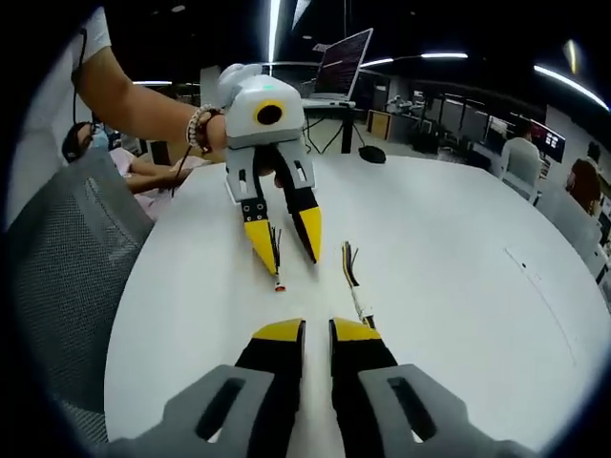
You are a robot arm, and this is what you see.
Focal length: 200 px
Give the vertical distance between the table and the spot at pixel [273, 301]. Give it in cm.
0.0 centimeters
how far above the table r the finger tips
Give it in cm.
3.7 centimeters
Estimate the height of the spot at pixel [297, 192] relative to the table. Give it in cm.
7.2 centimeters
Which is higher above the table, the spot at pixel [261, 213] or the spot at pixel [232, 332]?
The spot at pixel [261, 213]
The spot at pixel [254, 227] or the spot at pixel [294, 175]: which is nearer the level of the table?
The spot at pixel [254, 227]
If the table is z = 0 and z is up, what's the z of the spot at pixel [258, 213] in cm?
6.3 centimeters
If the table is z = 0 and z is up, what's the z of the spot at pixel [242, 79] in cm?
18.2 centimeters
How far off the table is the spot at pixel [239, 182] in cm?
8.3 centimeters
